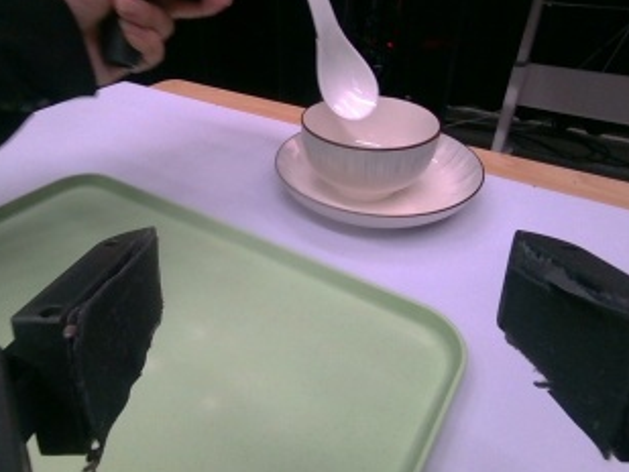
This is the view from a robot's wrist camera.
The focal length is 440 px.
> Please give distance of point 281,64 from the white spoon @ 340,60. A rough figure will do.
187cm
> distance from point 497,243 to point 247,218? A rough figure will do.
20cm
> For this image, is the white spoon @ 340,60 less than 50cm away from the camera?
Yep
